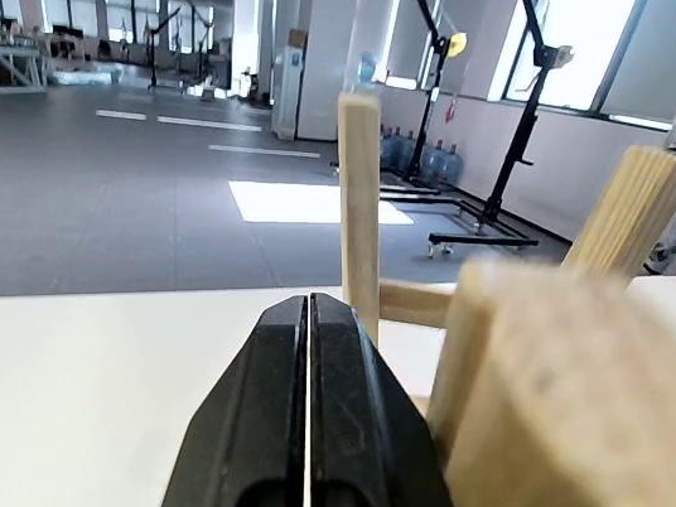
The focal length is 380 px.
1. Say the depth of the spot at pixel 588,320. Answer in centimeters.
Maybe 7.5 centimeters.
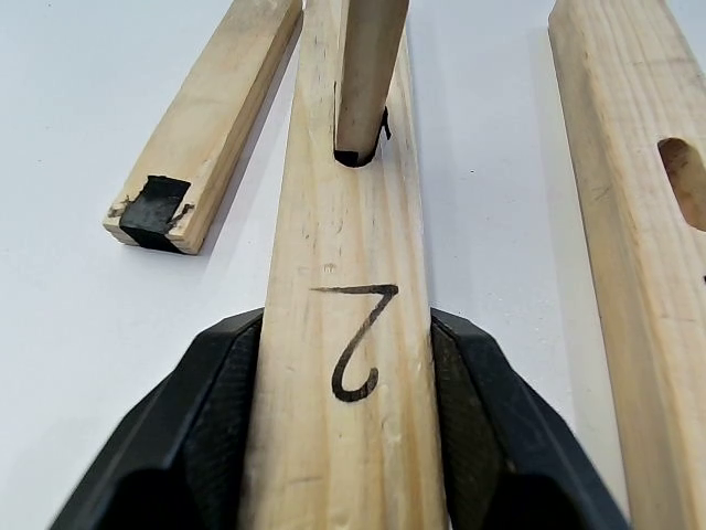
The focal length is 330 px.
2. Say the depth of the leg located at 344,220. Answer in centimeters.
Maybe 9.6 centimeters.
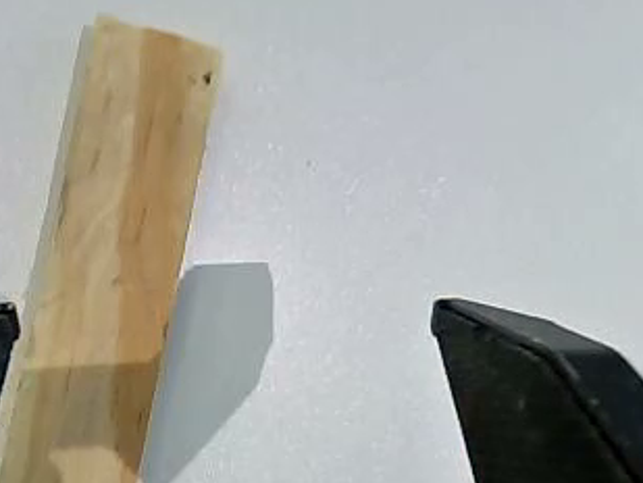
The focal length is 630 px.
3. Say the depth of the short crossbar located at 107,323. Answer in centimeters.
Maybe 11.5 centimeters.
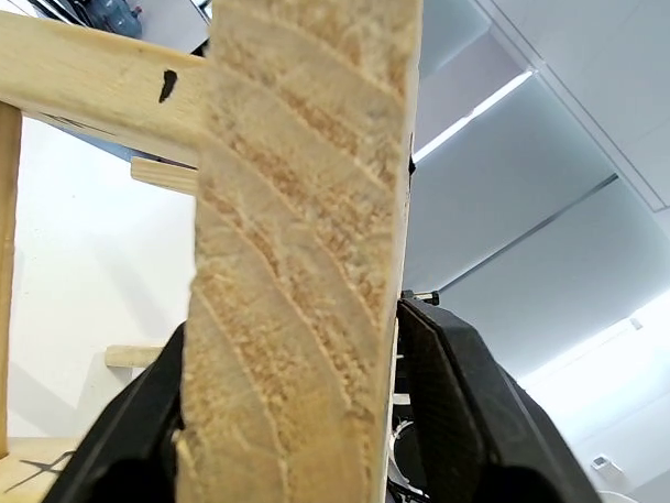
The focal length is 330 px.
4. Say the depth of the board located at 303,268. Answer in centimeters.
Maybe 5.8 centimeters.
